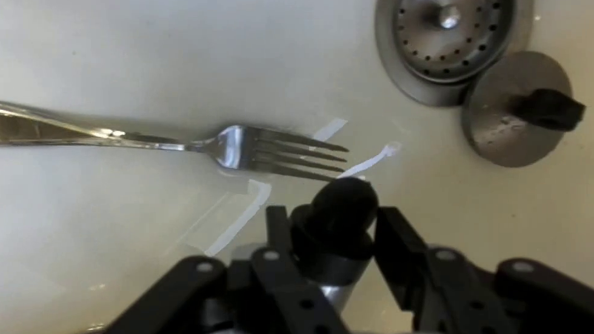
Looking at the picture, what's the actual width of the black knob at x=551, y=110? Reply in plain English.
Side to side, the width of the black knob at x=551, y=110 is about 22 millimetres.
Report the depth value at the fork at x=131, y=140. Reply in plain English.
The range from the camera to the fork at x=131, y=140 is 244 millimetres.
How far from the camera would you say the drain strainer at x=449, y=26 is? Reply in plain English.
Along the camera's viewing axis, the drain strainer at x=449, y=26 is 278 millimetres out.
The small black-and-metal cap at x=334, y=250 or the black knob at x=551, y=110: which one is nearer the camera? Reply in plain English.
Of the small black-and-metal cap at x=334, y=250 and the black knob at x=551, y=110, the one in front from the camera's view is the small black-and-metal cap.
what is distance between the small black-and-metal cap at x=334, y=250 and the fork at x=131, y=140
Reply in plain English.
The small black-and-metal cap at x=334, y=250 and the fork at x=131, y=140 are 136 millimetres apart.
